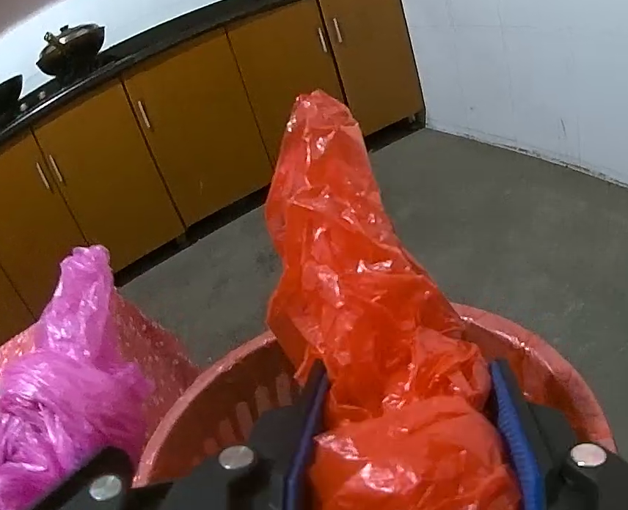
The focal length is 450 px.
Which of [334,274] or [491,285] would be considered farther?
[491,285]

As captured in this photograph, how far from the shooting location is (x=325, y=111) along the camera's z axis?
0.415 ft

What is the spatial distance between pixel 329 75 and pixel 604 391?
150.9cm

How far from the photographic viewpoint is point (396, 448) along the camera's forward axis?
0.248ft

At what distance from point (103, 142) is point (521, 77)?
1.476m

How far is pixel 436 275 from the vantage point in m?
1.115

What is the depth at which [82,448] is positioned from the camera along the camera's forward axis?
0.120 m

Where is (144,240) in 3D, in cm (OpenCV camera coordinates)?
(-67.3, -5.6, 168.7)

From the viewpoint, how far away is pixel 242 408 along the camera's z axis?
321mm

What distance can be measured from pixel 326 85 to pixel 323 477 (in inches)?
70.91

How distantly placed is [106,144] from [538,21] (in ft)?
4.941

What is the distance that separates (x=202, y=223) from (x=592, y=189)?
4.770ft

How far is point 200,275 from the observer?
1.549 m

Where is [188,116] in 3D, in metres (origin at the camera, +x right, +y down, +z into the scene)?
(-0.479, -0.504, 1.576)

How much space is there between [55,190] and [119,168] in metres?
0.265

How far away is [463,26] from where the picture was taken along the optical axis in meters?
1.437

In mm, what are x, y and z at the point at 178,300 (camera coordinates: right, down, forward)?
(-461, 147, 1471)

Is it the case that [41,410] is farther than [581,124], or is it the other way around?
[581,124]

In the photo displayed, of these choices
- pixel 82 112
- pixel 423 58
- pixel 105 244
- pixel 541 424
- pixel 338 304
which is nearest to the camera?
pixel 541 424

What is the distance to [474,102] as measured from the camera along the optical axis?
1604 mm

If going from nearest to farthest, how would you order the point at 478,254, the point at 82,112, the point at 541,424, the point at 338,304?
the point at 541,424, the point at 338,304, the point at 478,254, the point at 82,112

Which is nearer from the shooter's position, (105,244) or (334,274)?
(334,274)

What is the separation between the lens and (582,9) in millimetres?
947
